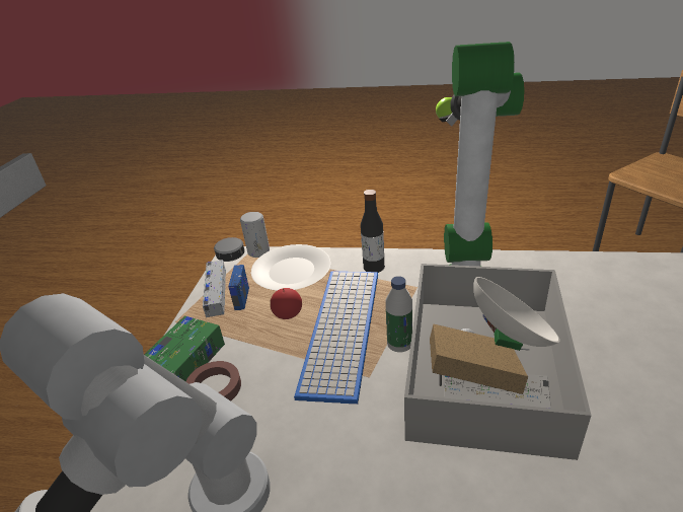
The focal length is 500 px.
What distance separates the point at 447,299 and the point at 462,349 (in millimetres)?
286

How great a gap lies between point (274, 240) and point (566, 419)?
7.336 ft

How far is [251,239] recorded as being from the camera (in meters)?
1.43

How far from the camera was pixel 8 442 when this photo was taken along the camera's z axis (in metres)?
1.85

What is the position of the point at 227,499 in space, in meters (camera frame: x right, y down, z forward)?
(-0.182, 0.389, 0.796)

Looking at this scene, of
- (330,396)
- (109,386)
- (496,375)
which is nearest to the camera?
(109,386)

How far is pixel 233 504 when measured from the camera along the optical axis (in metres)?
0.80

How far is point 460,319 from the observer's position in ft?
3.82

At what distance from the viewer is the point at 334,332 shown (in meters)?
1.15

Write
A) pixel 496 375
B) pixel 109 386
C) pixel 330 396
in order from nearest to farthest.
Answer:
1. pixel 109 386
2. pixel 496 375
3. pixel 330 396

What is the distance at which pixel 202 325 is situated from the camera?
1.14m

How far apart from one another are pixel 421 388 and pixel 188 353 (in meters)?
0.49

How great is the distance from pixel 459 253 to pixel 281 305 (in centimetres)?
44.0

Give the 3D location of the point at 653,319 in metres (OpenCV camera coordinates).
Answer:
(0.713, 0.146, 1.111)

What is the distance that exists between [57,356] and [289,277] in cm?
89.0

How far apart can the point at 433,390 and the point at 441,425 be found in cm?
13.4

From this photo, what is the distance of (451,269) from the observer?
1149 mm

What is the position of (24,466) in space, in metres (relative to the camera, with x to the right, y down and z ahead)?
(-1.099, 0.733, 1.755)

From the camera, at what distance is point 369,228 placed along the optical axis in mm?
1276

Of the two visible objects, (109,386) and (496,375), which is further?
(496,375)

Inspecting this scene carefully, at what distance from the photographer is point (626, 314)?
44.59 inches
